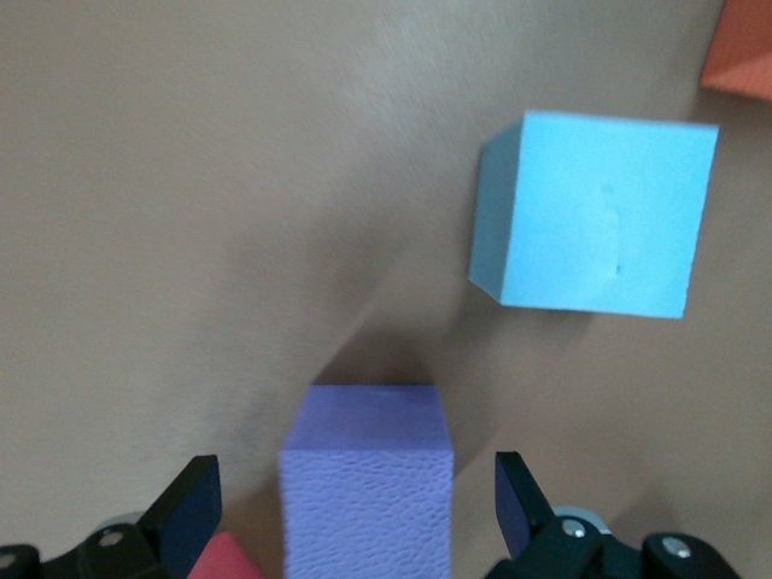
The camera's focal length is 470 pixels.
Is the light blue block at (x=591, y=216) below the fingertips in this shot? no
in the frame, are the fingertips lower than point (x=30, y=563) no
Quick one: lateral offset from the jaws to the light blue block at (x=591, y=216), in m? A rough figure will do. right: 0.07
